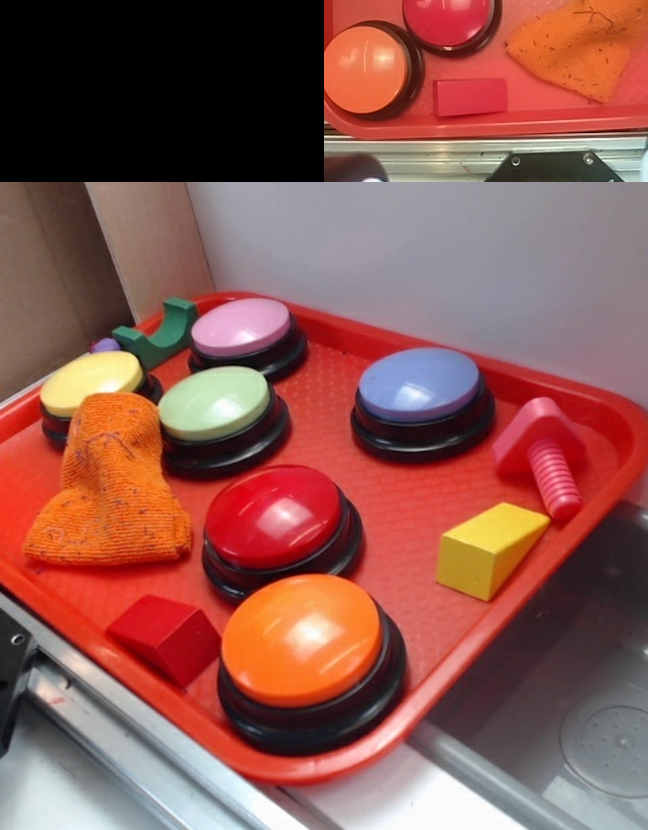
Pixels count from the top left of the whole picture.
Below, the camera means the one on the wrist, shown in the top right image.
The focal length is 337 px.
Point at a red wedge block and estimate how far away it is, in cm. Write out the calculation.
Position in the image: (471, 97)
Endpoints: (434, 98), (506, 96)
Size in pixels = √((506 − 434)² + (98 − 96)²) = 72 px
Physical size ≈ 6.2 cm
Depth = focal length × physical size / size in pixels = 337 × 6.2 / 72 = 29.0 cm
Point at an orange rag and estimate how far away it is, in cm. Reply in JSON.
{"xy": [588, 34], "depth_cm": 26.8}
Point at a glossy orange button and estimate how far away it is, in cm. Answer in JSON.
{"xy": [365, 69], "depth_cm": 26.9}
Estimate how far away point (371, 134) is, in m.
0.29
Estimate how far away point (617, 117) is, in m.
0.28
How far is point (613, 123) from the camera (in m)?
0.28
